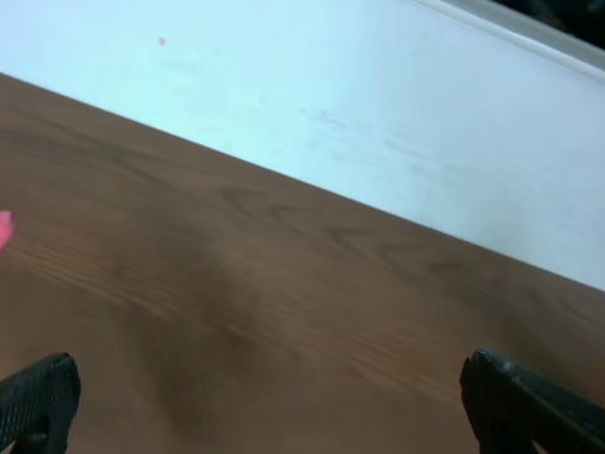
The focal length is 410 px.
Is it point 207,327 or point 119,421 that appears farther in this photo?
point 207,327

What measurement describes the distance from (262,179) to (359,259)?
8.86 inches

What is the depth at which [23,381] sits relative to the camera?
0.072m

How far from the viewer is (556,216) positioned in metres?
0.783

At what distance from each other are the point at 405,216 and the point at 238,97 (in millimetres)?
392

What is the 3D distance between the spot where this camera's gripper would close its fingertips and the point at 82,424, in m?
0.424

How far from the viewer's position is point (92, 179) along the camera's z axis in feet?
2.016

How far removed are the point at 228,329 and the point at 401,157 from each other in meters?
0.416

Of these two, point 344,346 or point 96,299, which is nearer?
point 96,299

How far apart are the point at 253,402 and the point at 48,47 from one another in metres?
0.645

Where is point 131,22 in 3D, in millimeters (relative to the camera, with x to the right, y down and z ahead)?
(-261, -313, 603)

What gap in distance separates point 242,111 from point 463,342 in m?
0.524

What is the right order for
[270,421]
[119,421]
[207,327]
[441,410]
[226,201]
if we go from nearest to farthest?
1. [119,421]
2. [270,421]
3. [207,327]
4. [441,410]
5. [226,201]

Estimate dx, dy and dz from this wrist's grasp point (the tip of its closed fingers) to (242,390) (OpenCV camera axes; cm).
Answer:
(-6.6, 16.6, 40.2)

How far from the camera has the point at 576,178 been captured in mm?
719

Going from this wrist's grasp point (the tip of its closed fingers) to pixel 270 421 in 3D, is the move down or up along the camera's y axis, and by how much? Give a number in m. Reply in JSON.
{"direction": "down", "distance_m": 0.199}

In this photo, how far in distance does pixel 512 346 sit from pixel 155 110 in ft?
2.409

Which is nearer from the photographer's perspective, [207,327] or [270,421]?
[270,421]

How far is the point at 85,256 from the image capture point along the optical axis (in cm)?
52.9

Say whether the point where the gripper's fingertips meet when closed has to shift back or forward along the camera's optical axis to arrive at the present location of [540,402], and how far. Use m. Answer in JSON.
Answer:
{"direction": "back", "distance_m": 0.023}

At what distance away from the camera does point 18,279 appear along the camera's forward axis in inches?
18.83

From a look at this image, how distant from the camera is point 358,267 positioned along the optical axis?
2.285 ft

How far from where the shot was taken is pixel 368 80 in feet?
2.074

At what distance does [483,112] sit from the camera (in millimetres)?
651

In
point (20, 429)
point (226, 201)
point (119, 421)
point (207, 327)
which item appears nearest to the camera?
point (20, 429)

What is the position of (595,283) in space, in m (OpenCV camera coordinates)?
(0.616, 0.118, 0.905)

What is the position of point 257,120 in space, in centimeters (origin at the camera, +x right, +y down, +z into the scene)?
(-7.8, -18.3, 70.2)
